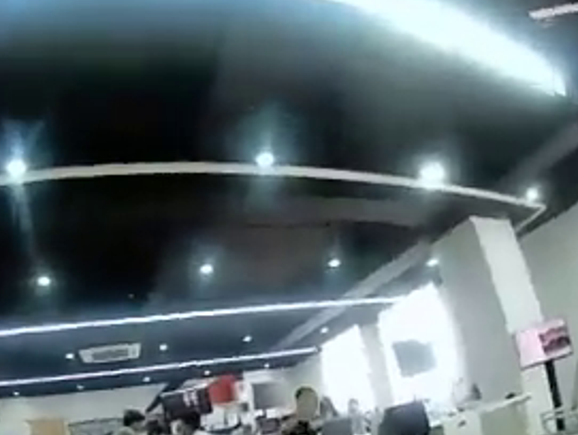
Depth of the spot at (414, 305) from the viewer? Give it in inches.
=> about 266.3 in
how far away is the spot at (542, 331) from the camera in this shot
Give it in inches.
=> about 141.0 in
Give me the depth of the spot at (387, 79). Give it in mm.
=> about 2947 mm
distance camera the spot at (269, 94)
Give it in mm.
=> about 2879 mm
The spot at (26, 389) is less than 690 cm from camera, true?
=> yes
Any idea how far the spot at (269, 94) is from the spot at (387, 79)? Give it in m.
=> about 0.796 m
